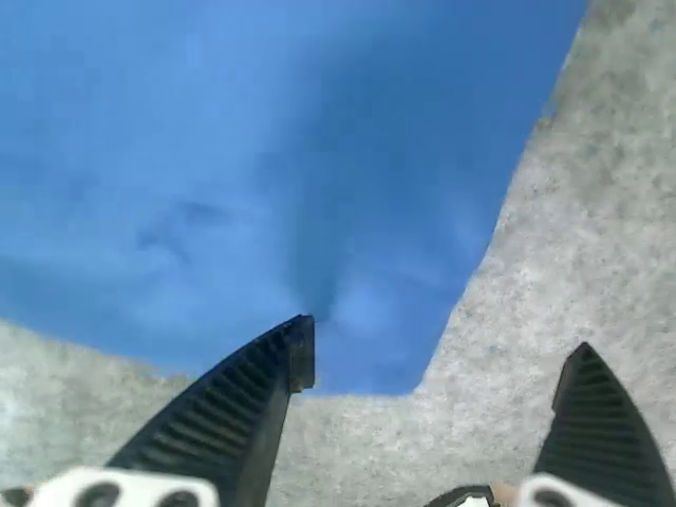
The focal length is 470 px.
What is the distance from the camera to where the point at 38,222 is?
0.458ft

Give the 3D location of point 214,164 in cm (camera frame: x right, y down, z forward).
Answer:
(-3.7, -2.5, 13.4)

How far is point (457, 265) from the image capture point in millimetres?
161

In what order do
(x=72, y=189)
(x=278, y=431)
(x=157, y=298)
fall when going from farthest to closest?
(x=157, y=298)
(x=72, y=189)
(x=278, y=431)

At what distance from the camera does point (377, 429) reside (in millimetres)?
210

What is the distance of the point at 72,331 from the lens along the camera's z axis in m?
0.16

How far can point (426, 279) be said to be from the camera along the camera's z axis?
16.3 centimetres

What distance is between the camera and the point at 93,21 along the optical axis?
0.365 ft

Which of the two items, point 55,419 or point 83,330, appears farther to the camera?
point 55,419

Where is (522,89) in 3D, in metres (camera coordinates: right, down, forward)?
(0.047, -0.044, 0.128)

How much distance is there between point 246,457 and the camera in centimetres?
8.3

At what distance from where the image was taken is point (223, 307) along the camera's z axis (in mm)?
163

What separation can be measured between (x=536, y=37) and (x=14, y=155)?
14.0cm

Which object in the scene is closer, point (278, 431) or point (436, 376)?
point (278, 431)

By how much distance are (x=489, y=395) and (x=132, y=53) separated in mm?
178

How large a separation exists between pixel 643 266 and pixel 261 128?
0.453ft

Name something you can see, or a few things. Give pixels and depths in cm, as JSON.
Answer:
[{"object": "folded blue shirt", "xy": [210, 158], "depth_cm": 13.3}]

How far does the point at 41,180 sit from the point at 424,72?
10.8 cm
